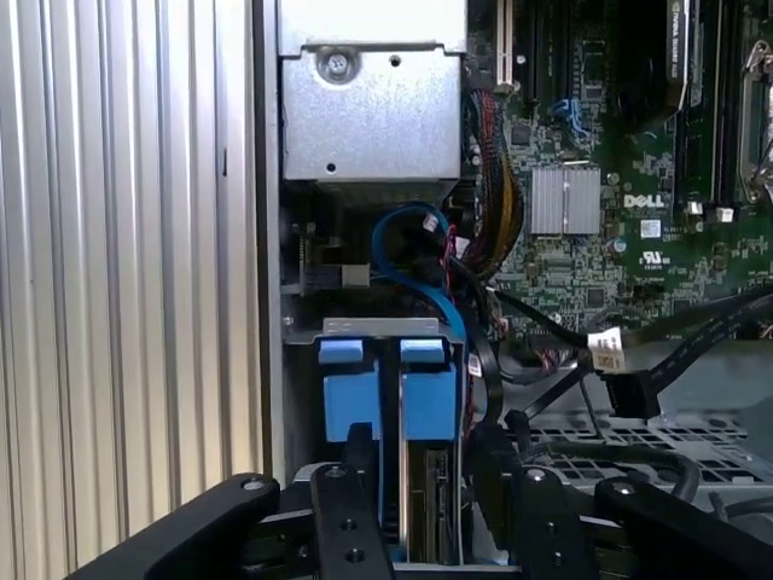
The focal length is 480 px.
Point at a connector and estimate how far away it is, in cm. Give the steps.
Location: (632, 392)
Edges: (625, 374), (640, 418)
Size in the image = sqrt((640 - 625)**2 + (418 - 374)**2) = 46 px
Real size ~ 1.3 cm
Distance = focal length * real size / size in the image = 480 * 1.3 / 46 = 13.6 cm
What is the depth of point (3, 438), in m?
0.348
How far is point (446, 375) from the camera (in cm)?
18.3
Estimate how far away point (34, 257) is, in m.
0.337
